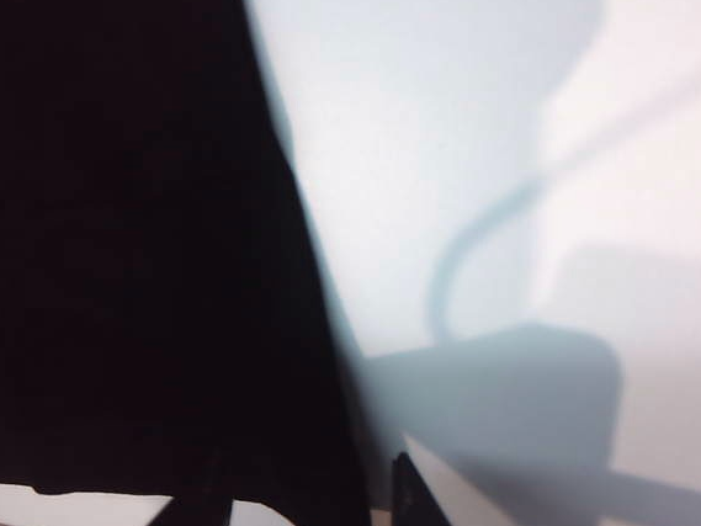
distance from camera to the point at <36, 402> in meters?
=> 0.170
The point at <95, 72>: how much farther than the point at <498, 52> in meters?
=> 0.031
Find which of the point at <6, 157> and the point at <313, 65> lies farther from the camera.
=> point at <6, 157>
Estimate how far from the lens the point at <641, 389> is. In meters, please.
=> 0.106
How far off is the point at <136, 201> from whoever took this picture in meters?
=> 0.137
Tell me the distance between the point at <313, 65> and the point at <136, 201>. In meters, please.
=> 0.056
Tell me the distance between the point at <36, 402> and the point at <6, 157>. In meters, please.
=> 0.073
